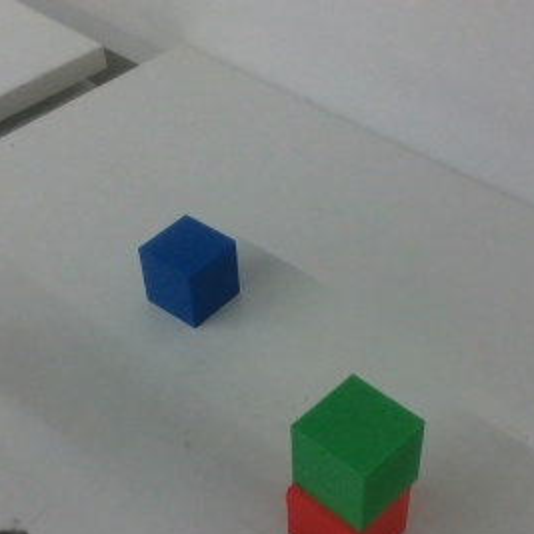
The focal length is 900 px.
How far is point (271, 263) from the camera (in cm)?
69.3
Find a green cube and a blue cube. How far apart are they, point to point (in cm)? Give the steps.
Green cube: at (357, 437), depth ≈ 45.5 cm
Blue cube: at (187, 253), depth ≈ 63.5 cm
Difference in the image plane ≈ 15.3 cm
Depth difference = 63.5 − 45.5 = 18.0 cm
Distance = √(difference in the image plane² + depth difference²) = √(15.3² + 18.0²) = 23.6 cm
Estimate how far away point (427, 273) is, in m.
0.68
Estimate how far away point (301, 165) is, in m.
0.77
